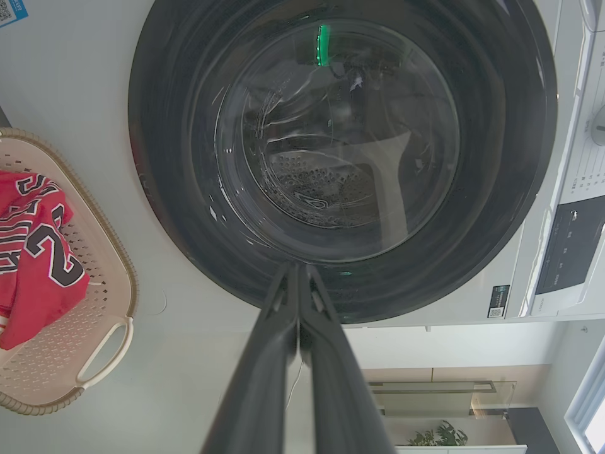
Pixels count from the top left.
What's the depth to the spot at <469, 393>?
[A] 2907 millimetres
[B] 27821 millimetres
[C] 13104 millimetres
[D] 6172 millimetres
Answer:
[A]
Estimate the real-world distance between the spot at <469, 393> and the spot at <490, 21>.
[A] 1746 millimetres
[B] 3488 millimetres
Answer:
[B]
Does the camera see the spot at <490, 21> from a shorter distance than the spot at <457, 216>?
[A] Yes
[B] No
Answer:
[A]
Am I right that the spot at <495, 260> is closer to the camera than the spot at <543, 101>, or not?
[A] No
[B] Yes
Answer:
[A]
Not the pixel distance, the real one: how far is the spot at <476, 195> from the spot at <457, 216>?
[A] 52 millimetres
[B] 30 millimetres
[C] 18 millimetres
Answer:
[B]
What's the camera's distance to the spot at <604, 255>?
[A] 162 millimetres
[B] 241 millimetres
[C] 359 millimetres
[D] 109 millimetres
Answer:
[C]
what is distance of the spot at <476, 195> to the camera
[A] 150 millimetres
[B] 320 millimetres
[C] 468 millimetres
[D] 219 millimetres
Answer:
[B]
